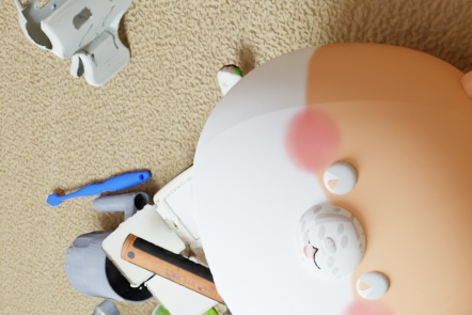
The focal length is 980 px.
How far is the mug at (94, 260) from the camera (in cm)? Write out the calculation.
Edge pixels: (107, 194), (107, 300)
Actual size ≈ 12.2 cm
Size in the image = 300 - 194 = 106 px
Depth = focal length · actual size / size in the image = 980 · 12.2 / 106 = 112.8 cm
